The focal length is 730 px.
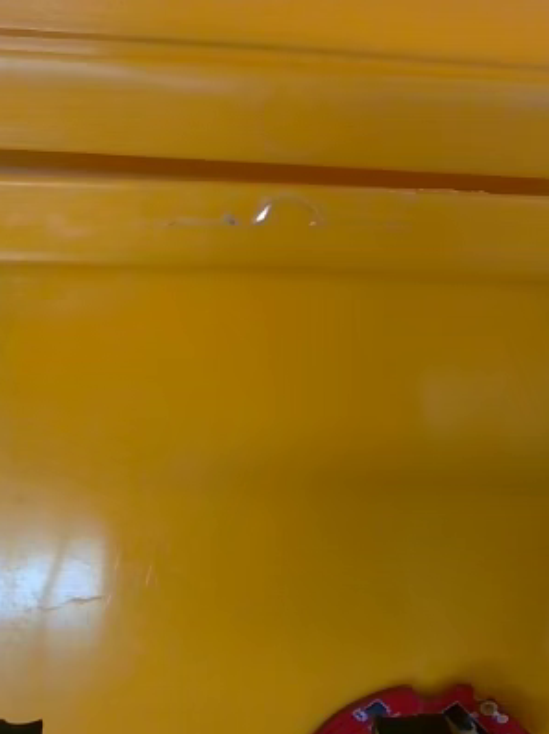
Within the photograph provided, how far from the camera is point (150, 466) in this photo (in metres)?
0.213

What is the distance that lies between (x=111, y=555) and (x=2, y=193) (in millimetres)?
135

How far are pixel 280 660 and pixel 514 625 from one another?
81mm

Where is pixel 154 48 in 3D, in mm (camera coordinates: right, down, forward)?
(-28, -75, 172)

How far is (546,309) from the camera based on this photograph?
20.9cm

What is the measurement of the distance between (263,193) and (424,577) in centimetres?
15.9

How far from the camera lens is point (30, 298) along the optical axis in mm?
191

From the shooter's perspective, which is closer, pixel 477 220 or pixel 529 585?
pixel 477 220

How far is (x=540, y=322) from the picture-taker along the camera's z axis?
210 millimetres

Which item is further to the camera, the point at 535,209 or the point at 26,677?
the point at 26,677

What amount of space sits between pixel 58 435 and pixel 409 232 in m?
0.123

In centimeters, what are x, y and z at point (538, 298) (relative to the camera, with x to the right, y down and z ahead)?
(7.3, -1.9, 20.7)

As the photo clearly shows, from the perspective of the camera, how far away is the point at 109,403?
204mm

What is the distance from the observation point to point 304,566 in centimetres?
23.2

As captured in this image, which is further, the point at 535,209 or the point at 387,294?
the point at 387,294

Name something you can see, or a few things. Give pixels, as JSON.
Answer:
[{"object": "board", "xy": [402, 703]}]

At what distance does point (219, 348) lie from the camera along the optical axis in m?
0.202

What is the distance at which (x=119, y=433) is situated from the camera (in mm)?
208
